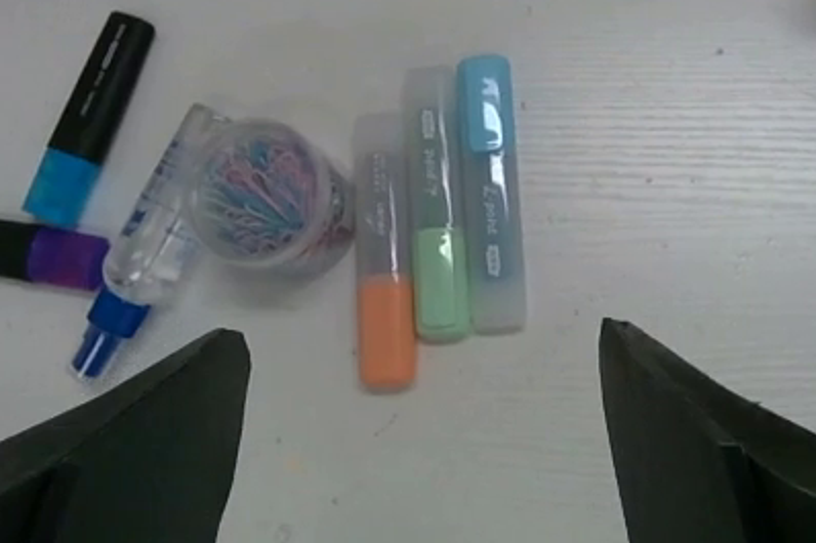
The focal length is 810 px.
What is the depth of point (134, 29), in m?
0.38
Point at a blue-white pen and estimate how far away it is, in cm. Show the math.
Position in the image: (491, 171)
Endpoints: (481, 56), (500, 330)
Apparent span = sqrt((500 - 481)**2 + (330 - 56)**2) = 275 px
Real span ~ 11.7 cm
Depth = focal length * real span / apparent span = 810 * 11.7 / 275 = 34.5 cm
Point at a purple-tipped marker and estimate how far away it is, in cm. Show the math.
Position in the image: (17, 251)
Endpoints: (0, 275), (9, 222)
Apparent span = sqrt((9 - 0)**2 + (275 - 222)**2) = 54 px
Real span ~ 2.5 cm
Depth = focal length * real span / apparent span = 810 * 2.5 / 54 = 37.5 cm
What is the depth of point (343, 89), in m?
0.37
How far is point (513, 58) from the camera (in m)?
0.36
